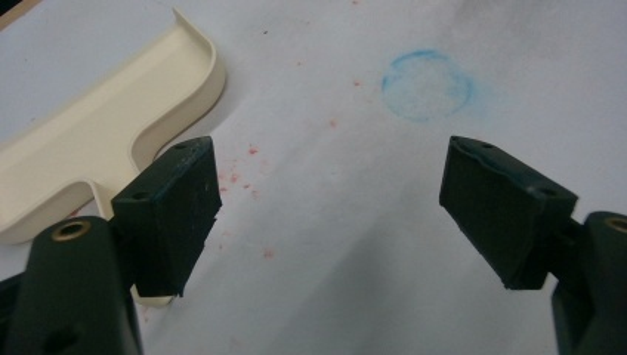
the spot at pixel (130,185) camera depth (cm):
8
nearer of the spot at pixel (49,24) and the spot at pixel (286,107):
spot at pixel (286,107)
the spot at pixel (25,89) depth from viewpoint (cm):
26
the spot at pixel (326,99) distance from lens (cm):
18
distance from the spot at pixel (326,99) to the spot at pixel (286,107) (cm):
2
distance camera to the spot at pixel (460,67) (cm):
17
the spot at pixel (64,262) camera distance (cm):
6
distance the spot at pixel (460,67) to the spot at pixel (49,24) (cm):
36
